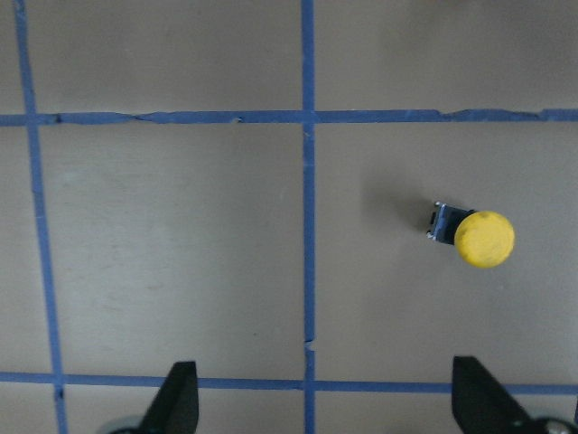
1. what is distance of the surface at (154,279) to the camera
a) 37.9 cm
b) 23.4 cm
a
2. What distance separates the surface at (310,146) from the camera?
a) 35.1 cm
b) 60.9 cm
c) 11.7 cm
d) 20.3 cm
a
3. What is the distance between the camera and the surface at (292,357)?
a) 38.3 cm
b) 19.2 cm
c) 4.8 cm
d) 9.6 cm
a
